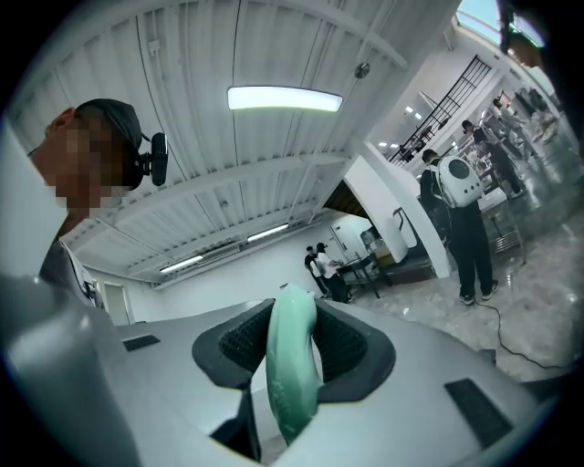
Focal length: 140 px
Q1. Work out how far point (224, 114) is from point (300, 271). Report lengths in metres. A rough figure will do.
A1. 4.5 m

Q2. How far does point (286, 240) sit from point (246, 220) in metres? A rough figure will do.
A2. 1.9 m

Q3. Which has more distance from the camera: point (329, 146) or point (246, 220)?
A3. point (246, 220)

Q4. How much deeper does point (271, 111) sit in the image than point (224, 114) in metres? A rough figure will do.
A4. 0.2 m

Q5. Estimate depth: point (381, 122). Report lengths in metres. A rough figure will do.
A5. 1.7 m

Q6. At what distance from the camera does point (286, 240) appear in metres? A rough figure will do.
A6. 4.9 m

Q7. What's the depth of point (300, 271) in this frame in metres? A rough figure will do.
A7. 4.6 m

